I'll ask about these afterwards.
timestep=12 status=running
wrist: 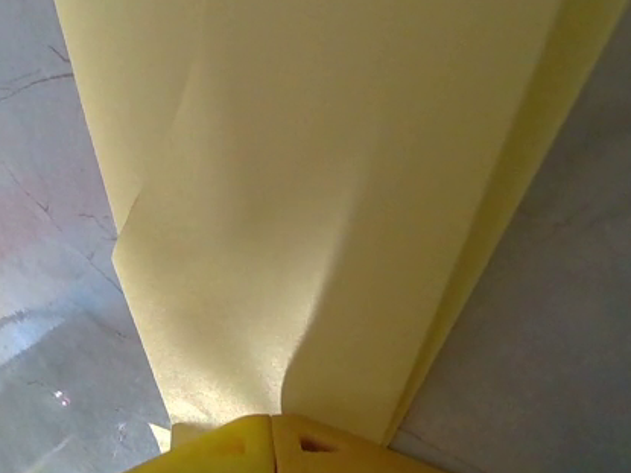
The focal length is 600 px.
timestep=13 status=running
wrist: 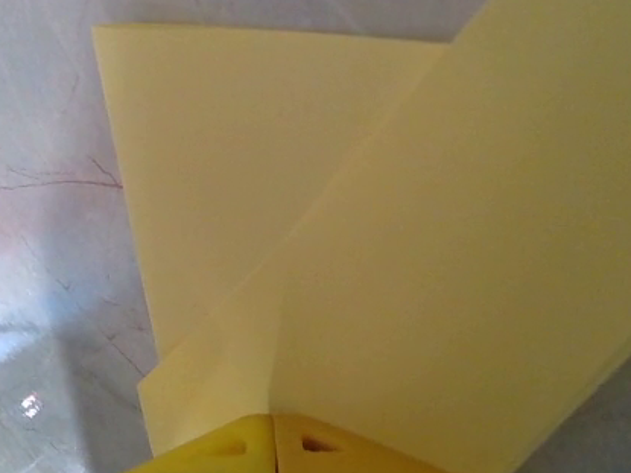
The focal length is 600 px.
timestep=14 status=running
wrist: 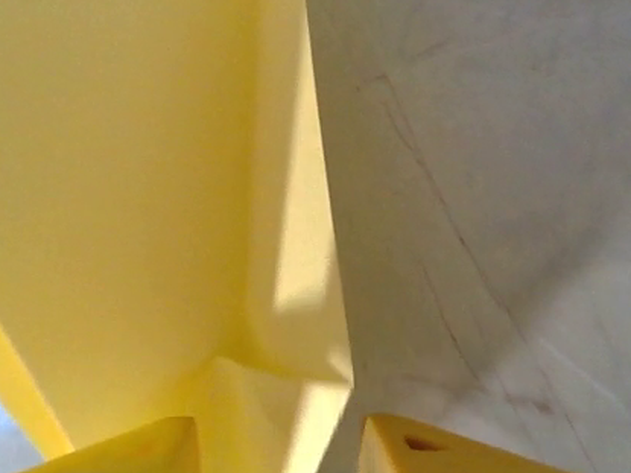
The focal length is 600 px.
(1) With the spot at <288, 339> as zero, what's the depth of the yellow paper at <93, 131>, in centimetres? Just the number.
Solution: -2.6
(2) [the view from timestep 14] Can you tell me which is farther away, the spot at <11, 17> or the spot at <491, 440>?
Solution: spot at <491, 440>
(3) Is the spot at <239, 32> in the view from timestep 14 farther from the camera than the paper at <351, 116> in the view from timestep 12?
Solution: yep
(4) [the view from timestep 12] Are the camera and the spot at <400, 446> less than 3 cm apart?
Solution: nope
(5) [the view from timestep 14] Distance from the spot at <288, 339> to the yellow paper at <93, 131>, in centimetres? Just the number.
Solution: 5.3
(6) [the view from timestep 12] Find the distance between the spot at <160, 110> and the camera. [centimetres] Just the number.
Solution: 7.8
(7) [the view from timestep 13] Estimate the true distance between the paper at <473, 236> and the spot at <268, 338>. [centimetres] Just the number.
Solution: 3.7
